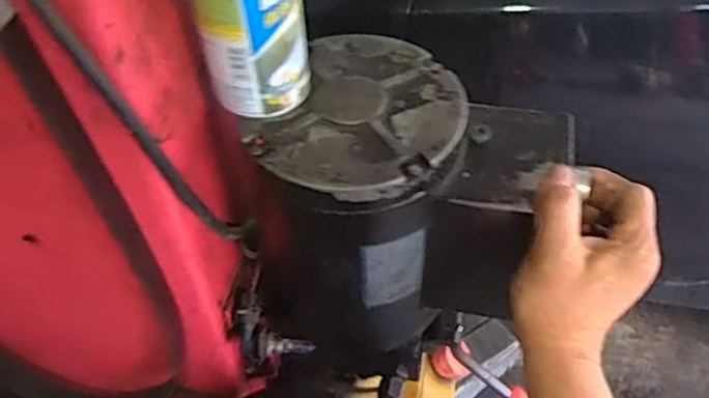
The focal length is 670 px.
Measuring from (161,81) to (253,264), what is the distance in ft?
0.751

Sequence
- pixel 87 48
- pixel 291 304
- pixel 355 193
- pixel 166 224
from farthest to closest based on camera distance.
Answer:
pixel 291 304
pixel 166 224
pixel 355 193
pixel 87 48

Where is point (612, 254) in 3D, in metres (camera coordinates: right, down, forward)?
(0.162, 0.035, 0.422)

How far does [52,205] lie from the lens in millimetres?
480

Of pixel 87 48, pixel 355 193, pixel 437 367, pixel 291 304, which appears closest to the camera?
pixel 87 48

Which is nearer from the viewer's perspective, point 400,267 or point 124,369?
point 400,267

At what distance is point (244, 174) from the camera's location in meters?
0.587

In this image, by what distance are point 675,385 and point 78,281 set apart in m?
1.748

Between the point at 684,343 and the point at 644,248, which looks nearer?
the point at 644,248

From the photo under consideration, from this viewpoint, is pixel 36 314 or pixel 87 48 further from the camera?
pixel 36 314

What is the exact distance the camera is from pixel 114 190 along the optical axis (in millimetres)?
443

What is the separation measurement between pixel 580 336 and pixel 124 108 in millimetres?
309

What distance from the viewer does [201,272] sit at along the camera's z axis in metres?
0.517

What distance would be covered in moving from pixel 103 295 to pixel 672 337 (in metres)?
1.778

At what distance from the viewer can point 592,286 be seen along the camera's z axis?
0.413 metres

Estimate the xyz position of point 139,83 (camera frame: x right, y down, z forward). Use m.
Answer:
(-0.124, -0.066, 0.384)

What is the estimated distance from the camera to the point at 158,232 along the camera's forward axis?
1.563 feet

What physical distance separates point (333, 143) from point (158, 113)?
4.34 inches

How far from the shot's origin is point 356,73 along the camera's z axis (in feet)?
1.607

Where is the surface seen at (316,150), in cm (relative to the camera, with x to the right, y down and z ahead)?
(-2.4, -3.1, 43.1)

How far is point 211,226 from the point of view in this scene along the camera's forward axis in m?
0.505

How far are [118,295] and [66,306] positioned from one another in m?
0.064

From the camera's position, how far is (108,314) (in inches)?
23.09
